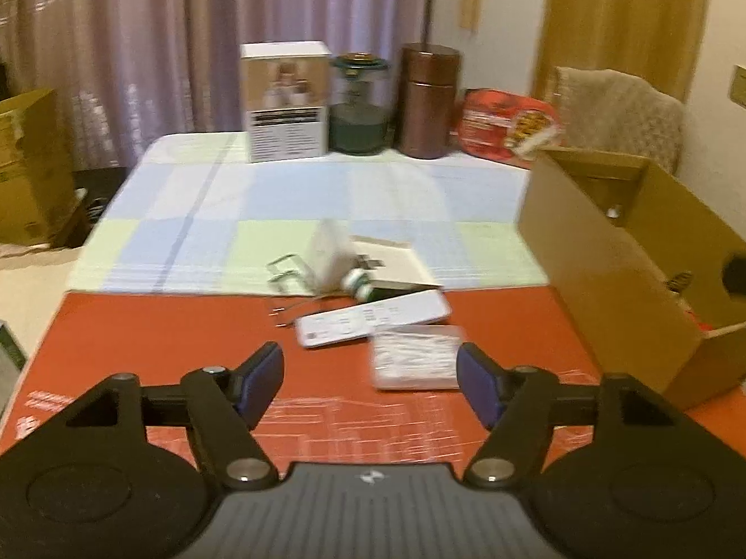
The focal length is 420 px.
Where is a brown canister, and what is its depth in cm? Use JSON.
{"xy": [430, 67], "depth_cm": 63.8}
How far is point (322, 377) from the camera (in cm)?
35.8
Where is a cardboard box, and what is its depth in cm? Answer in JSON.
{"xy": [697, 343], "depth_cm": 24.4}
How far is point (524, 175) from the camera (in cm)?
70.7
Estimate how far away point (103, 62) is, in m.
1.267
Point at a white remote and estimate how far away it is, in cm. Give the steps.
Pixel: (420, 308)
Edge pixels: (296, 334), (447, 302)
Size in the image = √((447 − 296)² + (334 − 302)²) = 154 px
Real size ≈ 15.2 cm
Distance = focal length × real size ÷ size in the image = 420 × 15.2 ÷ 154 = 41.5 cm
